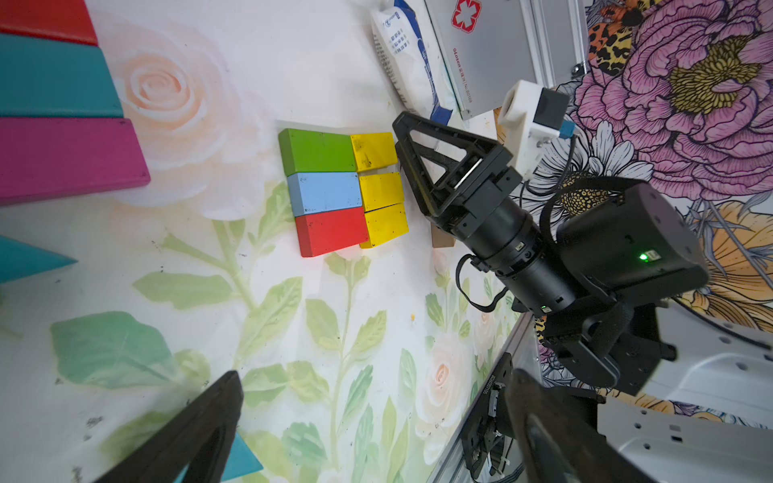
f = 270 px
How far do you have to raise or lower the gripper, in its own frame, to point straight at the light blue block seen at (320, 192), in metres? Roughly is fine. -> Up by 0.02m
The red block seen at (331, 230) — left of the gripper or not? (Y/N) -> Y
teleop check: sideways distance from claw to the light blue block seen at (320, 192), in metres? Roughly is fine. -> Left by 0.04m
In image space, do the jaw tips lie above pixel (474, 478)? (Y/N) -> Y
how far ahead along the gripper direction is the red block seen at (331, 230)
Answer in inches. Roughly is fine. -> 5in
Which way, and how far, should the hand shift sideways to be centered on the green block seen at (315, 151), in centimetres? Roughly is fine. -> Left by 5cm
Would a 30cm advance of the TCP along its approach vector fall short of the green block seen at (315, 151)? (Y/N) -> N
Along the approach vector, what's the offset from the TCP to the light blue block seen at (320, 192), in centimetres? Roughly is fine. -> 14cm
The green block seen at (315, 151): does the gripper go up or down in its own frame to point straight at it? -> Up
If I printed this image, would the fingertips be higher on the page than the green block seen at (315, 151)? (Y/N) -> N
